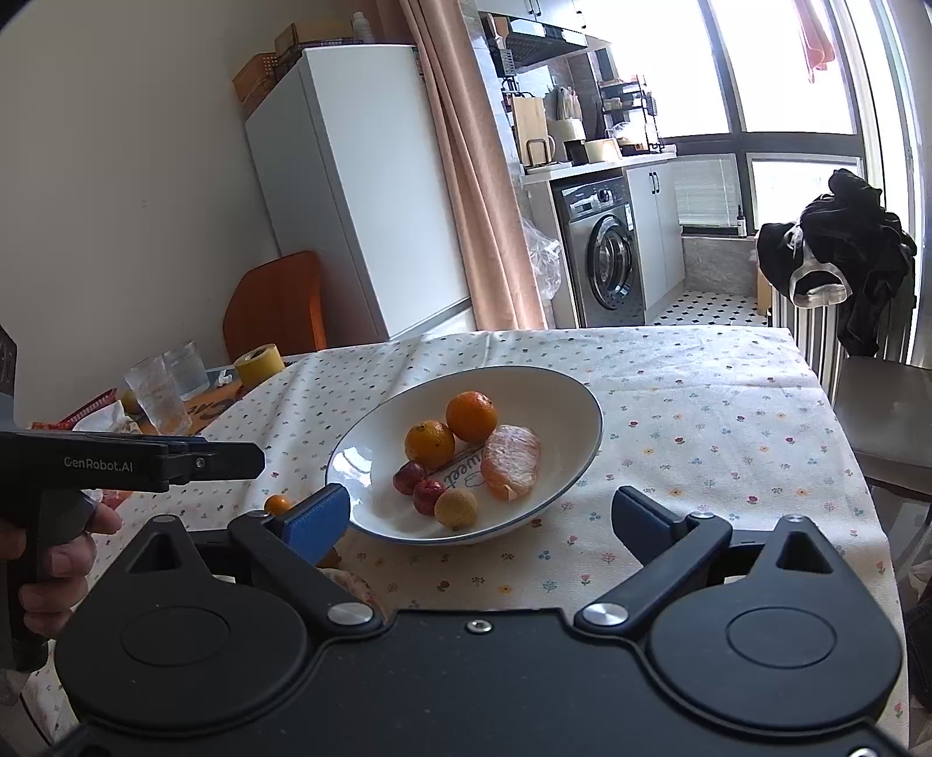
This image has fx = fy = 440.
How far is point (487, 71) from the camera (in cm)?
114.3
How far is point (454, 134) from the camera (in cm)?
115.7
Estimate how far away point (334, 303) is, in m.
1.254
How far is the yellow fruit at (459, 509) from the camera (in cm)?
28.0
